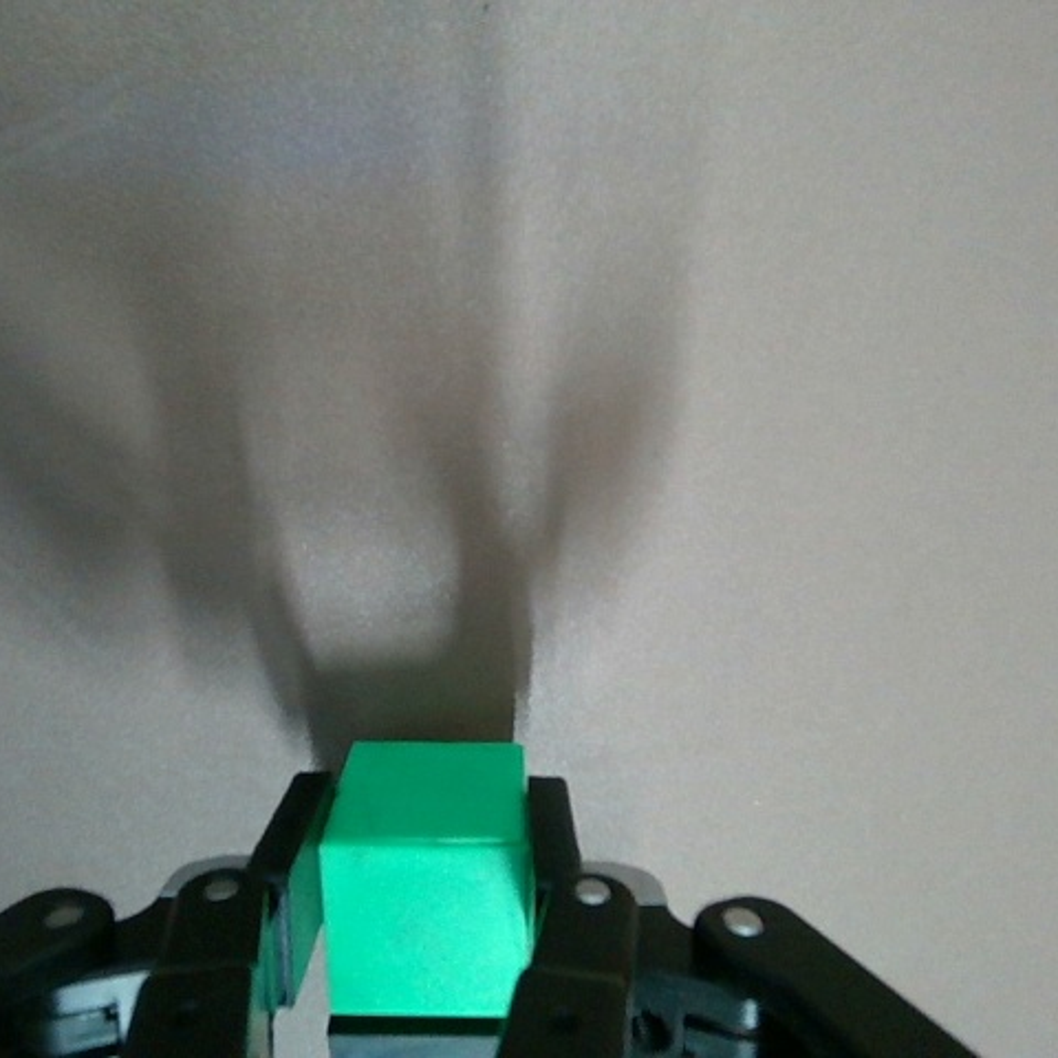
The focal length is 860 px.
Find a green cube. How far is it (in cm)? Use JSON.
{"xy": [424, 849], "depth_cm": 13.7}
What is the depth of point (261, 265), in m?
0.143
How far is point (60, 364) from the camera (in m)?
0.147
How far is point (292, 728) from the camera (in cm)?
18.1
